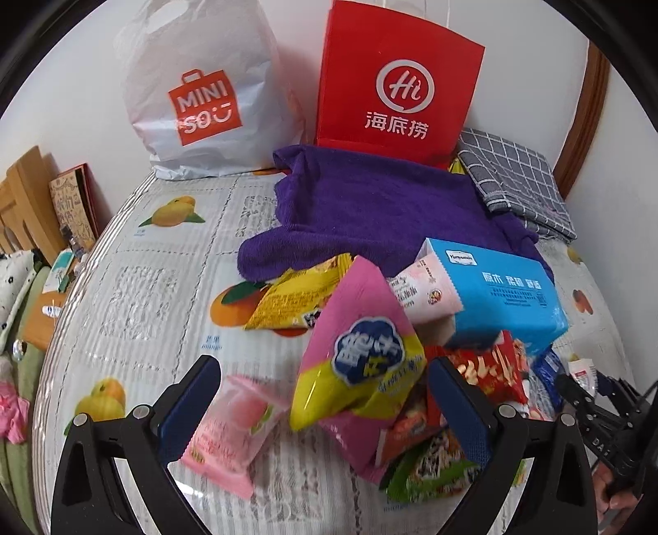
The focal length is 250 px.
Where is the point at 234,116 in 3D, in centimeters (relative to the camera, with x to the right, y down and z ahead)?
(-11.1, -20.9, 24.6)

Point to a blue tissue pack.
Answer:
(506, 296)

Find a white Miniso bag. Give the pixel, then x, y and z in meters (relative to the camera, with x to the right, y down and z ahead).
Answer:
(202, 103), at (-0.153, -0.229, 0.227)

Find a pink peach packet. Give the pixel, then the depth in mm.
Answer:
(235, 424), 119 mm

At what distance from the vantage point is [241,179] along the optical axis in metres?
0.313

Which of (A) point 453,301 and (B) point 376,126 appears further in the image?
(B) point 376,126

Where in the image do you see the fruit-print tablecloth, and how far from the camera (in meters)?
(136,288), 0.188 meters

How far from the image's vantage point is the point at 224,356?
16.7 cm

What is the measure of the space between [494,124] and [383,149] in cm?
32.7

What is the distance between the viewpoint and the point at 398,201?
1.023 feet

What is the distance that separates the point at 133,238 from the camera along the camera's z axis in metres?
0.224

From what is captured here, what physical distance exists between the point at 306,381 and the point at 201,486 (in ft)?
0.335

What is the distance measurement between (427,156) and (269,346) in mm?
355

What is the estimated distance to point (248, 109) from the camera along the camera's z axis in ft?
0.796

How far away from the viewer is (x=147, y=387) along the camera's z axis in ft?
0.457

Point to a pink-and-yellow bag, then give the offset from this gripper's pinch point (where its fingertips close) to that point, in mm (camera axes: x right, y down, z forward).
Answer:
[362,362], offset (18, 1, -18)

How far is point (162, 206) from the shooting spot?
0.262m

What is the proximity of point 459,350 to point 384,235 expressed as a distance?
154 millimetres

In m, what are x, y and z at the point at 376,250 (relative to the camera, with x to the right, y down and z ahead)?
(0.043, -0.029, 0.205)

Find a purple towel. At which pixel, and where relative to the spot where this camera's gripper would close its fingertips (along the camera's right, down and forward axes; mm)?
(378, 206), offset (68, -133, 167)

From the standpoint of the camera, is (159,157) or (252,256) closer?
(252,256)

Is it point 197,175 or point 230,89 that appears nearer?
point 230,89

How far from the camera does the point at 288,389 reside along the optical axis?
0.520ft
